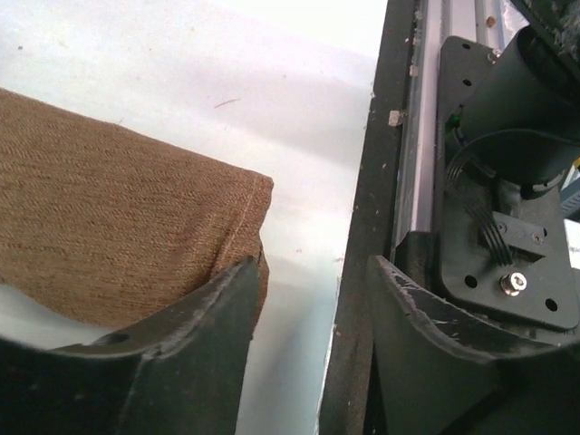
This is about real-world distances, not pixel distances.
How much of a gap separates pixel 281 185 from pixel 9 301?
0.12 meters

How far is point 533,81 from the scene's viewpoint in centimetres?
15.8

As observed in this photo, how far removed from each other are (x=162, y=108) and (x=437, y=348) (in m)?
0.19

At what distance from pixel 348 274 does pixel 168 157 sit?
94 mm

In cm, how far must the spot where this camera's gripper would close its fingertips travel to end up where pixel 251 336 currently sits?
3.4

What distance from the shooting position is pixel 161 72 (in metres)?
0.22

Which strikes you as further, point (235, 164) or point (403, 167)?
point (403, 167)

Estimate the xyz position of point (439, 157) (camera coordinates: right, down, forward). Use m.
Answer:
(0.083, -0.033, 0.210)

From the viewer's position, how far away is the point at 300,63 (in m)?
0.24

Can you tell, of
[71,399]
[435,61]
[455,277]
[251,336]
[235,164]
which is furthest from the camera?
[435,61]

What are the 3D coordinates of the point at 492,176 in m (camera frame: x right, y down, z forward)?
(0.105, -0.021, 0.195)

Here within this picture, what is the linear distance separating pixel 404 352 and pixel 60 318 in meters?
0.13

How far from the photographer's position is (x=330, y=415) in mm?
147

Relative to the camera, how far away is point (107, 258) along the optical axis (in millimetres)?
136

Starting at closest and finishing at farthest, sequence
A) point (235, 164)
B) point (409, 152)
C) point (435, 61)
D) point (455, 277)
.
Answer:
1. point (455, 277)
2. point (235, 164)
3. point (409, 152)
4. point (435, 61)

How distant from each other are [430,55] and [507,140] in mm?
118

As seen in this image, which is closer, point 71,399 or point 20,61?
point 71,399

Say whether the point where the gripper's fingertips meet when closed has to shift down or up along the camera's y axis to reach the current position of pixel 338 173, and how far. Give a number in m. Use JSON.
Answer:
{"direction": "up", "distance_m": 0.041}

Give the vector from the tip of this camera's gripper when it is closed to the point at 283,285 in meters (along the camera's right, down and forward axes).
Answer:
(-0.009, 0.011, 0.019)

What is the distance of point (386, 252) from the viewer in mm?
203

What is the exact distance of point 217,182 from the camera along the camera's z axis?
0.506ft

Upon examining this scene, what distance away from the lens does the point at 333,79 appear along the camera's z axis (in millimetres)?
241

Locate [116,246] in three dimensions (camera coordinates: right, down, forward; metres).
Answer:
(-0.060, 0.010, 0.138)

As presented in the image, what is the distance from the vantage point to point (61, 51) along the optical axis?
0.706 ft

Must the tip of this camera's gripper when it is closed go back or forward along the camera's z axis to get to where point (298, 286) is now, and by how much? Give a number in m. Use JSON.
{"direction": "forward", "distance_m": 0.020}

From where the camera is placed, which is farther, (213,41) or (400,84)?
(400,84)

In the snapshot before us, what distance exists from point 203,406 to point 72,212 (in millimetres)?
90
